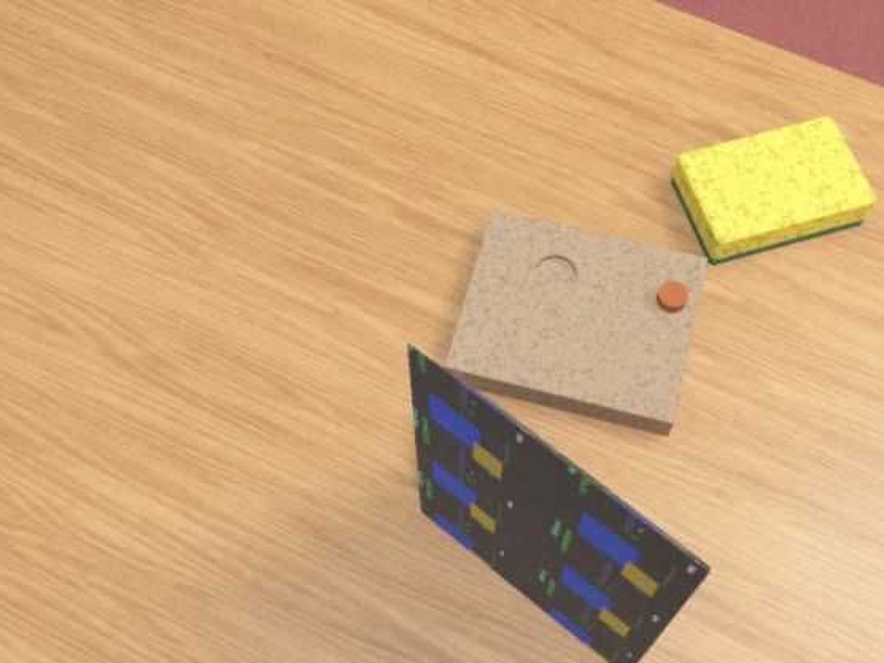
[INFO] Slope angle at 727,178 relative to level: 0 deg
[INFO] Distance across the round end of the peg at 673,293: 0.7 in
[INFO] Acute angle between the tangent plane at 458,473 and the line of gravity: 0 deg
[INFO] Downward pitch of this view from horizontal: 63 deg
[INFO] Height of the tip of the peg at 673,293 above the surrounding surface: 0.3 in
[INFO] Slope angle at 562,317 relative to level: 0 deg
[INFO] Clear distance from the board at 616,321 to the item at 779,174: 0.3 in
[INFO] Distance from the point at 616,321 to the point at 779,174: 5.5 in
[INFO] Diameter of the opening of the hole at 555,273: 1.0 in
